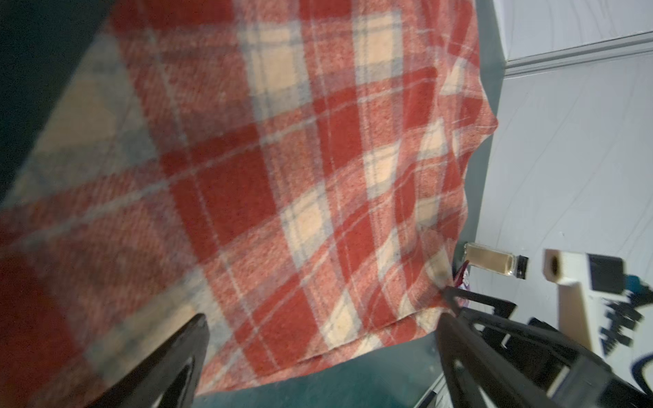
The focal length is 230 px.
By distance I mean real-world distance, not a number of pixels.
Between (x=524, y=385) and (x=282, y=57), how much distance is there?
145mm

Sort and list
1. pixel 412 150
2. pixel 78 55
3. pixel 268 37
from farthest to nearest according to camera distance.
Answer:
pixel 412 150 > pixel 268 37 > pixel 78 55

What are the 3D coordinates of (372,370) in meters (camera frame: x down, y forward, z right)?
(0.175, 0.265, 0.052)

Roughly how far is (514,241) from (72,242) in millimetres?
722

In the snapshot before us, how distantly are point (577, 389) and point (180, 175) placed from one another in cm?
28.9

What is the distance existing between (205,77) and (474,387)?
0.494 ft

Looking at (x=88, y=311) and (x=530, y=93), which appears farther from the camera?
(x=530, y=93)

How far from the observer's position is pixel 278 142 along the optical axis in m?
0.12

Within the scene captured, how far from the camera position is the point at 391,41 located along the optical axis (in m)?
0.16

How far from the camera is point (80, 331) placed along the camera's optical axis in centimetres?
8.1

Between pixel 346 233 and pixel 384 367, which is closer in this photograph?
pixel 346 233

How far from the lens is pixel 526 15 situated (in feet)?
1.54

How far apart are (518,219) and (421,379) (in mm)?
414

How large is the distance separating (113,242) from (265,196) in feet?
0.20

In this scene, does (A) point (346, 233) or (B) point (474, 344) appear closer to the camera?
(B) point (474, 344)

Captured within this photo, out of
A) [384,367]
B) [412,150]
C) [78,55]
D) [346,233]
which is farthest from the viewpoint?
[384,367]

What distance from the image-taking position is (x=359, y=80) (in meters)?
0.15

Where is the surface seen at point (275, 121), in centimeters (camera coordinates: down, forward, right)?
(-4.0, 11.8, -2.6)

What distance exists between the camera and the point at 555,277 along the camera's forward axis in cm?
22.6

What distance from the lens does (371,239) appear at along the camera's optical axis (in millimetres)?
203

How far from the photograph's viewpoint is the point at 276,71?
0.11 metres

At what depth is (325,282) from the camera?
0.552ft

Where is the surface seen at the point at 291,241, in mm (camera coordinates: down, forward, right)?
(21, 139, -21)
